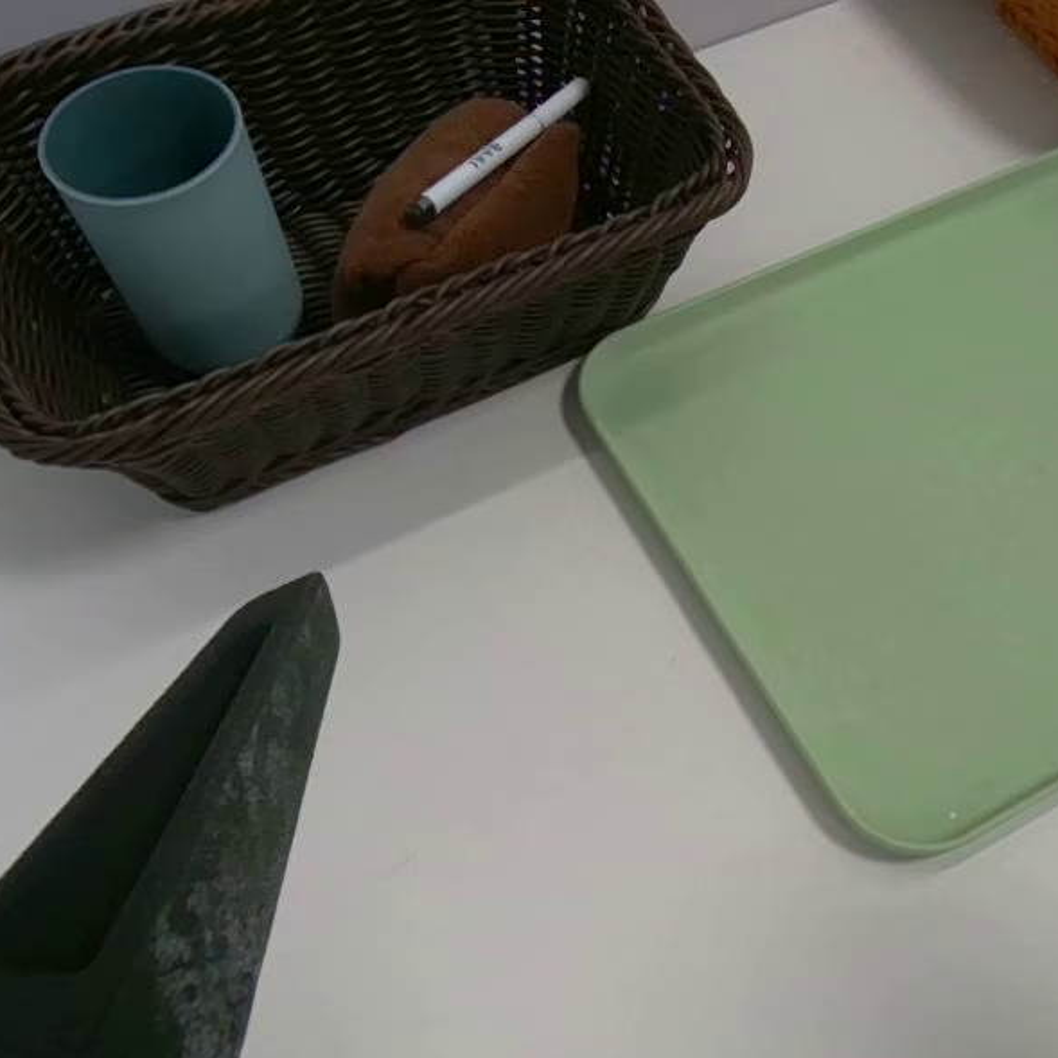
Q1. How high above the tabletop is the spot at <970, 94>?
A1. The spot at <970, 94> is 0.0 inches above the tabletop.

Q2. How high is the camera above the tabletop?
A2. The lens's height over the tabletop is 16.1 inches.

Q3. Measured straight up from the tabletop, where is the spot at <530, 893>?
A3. The spot at <530, 893> is 0.0 inches above the tabletop.

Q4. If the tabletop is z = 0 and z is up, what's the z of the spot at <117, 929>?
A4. Relative to the tabletop, the height of the spot at <117, 929> is 13.0 inches.

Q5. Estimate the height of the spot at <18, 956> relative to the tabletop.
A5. Measured up from the tabletop, the spot at <18, 956> is at 13.0 inches.

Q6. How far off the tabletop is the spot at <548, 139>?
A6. Relative to the tabletop, the height of the spot at <548, 139> is 2.9 inches.

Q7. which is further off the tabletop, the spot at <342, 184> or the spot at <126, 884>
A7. The one that's higher is the spot at <126, 884>.

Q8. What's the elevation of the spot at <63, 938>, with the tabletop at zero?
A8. Relative to the tabletop, the height of the spot at <63, 938> is 13.0 inches.

